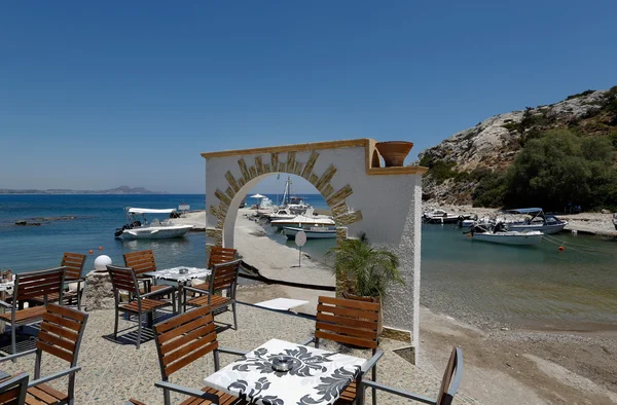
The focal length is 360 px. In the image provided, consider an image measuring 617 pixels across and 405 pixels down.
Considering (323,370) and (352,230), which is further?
(352,230)

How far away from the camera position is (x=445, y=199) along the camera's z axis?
5031cm

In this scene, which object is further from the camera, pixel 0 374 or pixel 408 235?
pixel 408 235

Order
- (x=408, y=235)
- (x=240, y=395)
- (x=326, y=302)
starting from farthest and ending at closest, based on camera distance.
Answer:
1. (x=408, y=235)
2. (x=326, y=302)
3. (x=240, y=395)

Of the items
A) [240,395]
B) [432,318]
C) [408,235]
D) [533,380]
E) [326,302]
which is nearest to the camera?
[240,395]

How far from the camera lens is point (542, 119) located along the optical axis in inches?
2083

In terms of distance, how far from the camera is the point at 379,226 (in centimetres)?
538

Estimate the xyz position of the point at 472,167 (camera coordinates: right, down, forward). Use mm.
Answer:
(23957, -5182, 52406)

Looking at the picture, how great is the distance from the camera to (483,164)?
5072 centimetres

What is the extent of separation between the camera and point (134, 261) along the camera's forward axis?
5.81 m

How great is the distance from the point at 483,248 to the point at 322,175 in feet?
68.7

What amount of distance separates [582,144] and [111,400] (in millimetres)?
45309

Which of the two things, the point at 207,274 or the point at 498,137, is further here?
the point at 498,137

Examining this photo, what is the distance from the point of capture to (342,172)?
561cm

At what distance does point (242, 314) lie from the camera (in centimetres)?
611

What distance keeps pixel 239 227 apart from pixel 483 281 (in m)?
22.1

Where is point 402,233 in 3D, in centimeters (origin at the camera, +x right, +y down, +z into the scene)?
(136, 45, 520)

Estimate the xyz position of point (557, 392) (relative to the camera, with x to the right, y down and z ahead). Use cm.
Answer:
(418, 318, 602)

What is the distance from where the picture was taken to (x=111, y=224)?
4088 centimetres

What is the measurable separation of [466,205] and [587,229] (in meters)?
19.0

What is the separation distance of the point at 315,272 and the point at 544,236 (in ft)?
71.7

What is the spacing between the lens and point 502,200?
134ft

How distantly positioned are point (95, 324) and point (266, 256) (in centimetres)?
1182
